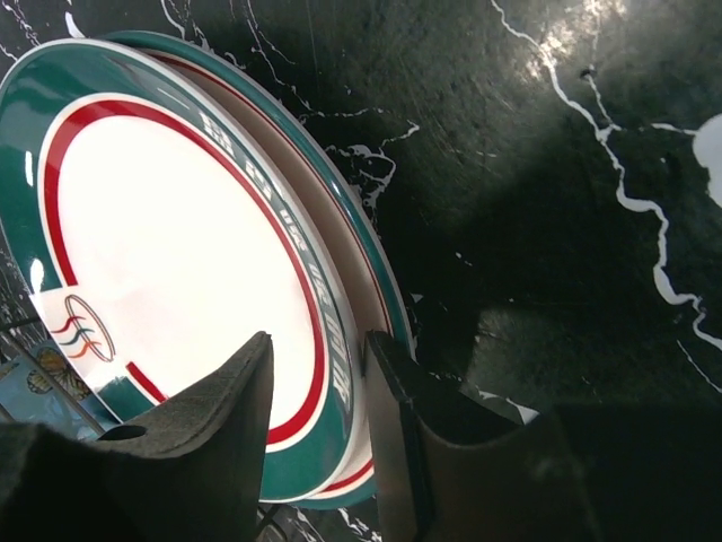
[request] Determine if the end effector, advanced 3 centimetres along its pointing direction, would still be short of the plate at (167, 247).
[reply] yes
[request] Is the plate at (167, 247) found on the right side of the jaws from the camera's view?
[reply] no
